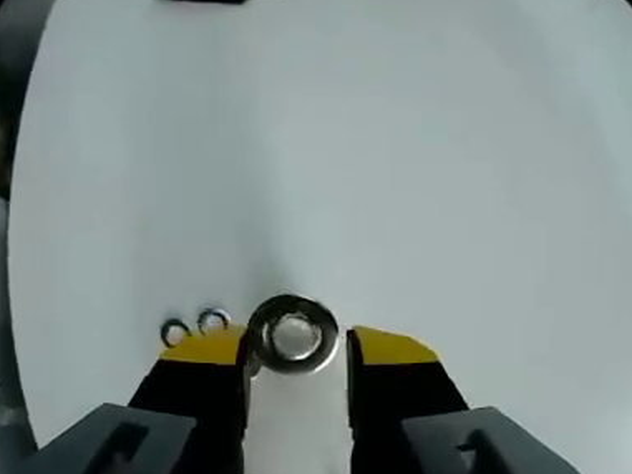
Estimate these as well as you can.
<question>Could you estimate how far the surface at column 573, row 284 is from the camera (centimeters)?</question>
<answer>22.7 centimeters or so.</answer>
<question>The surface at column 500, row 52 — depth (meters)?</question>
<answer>Looks like 0.291 meters.</answer>
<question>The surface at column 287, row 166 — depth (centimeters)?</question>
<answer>I'd estimate 22.4 centimeters.</answer>
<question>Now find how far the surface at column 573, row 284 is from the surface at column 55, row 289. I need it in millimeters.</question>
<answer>Looks like 375 millimeters.</answer>
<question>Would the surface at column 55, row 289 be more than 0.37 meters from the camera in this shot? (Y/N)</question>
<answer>N</answer>
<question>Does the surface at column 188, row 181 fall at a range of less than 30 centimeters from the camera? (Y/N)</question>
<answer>Y</answer>
